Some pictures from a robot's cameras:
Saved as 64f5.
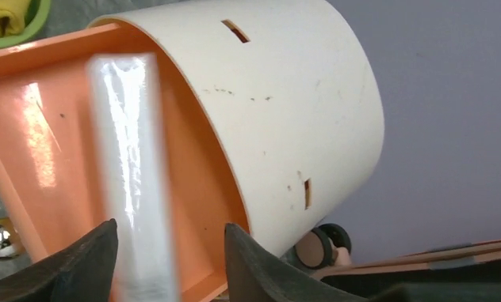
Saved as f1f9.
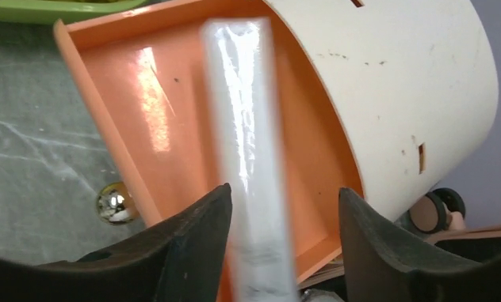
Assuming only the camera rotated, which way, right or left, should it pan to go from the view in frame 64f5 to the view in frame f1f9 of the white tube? left
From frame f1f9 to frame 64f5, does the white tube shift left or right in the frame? left
